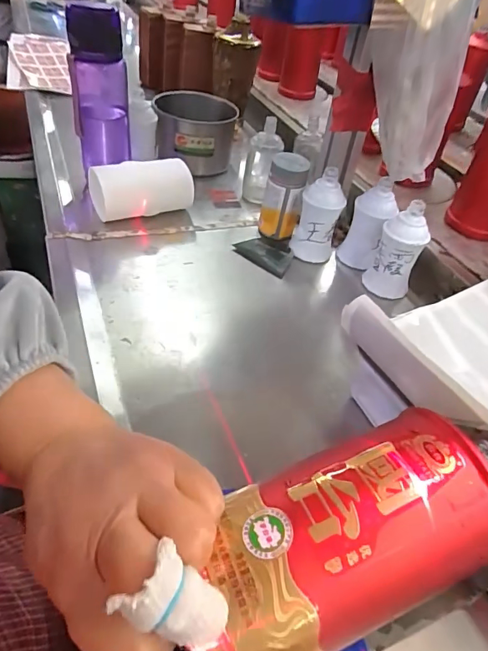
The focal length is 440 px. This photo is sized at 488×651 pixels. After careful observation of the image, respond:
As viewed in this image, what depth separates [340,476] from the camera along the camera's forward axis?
0.221 m

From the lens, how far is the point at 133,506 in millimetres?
177

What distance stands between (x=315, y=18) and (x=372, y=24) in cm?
6.7

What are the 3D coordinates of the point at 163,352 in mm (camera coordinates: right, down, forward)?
(-81, 27, 442)

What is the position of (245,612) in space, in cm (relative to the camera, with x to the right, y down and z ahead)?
(0.1, 12.3, 18.6)

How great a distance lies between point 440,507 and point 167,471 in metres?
0.131

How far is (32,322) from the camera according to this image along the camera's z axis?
252mm

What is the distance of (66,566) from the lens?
0.173m

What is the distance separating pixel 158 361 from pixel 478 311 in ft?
1.098

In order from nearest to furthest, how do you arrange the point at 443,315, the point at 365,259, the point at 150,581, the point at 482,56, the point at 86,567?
1. the point at 150,581
2. the point at 86,567
3. the point at 443,315
4. the point at 365,259
5. the point at 482,56

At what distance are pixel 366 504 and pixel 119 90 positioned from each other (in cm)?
59.8

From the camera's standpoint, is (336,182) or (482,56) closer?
(336,182)

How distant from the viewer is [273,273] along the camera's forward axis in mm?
568

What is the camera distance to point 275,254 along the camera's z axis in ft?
1.909

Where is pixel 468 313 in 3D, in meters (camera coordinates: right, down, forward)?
(0.232, -0.012, 0.450)

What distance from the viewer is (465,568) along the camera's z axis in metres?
0.220

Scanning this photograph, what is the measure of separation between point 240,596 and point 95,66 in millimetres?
598

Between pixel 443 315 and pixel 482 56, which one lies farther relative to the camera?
pixel 482 56

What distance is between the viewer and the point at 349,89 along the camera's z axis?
0.528 metres

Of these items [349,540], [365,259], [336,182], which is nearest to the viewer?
[349,540]

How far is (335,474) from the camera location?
0.222m

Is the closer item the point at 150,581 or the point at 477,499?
the point at 150,581

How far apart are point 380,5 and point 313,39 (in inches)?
32.24
